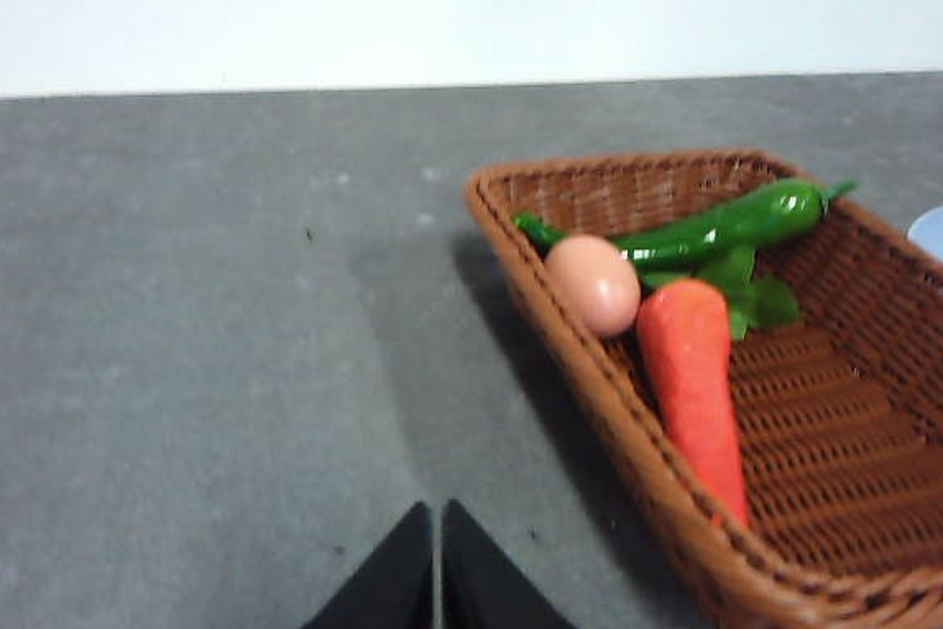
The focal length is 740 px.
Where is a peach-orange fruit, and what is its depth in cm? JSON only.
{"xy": [590, 284], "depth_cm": 35.3}
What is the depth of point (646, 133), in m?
0.65
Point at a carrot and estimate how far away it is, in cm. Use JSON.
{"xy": [697, 388], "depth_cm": 30.1}
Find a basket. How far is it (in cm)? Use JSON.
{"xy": [623, 424], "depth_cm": 25.1}
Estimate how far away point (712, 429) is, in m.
0.28
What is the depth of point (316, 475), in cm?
31.6
